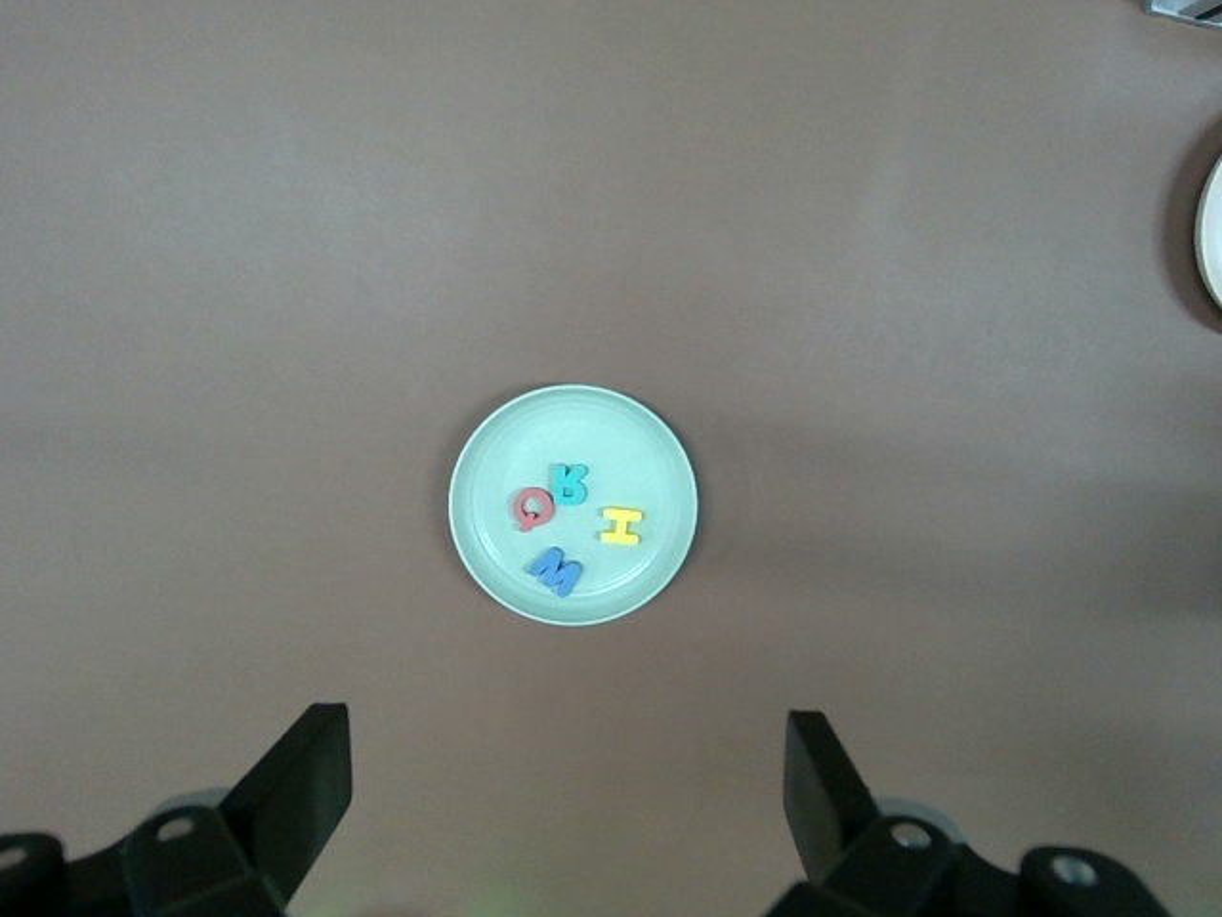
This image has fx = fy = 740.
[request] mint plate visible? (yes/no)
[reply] Yes
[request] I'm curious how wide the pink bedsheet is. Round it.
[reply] No pink bedsheet visible
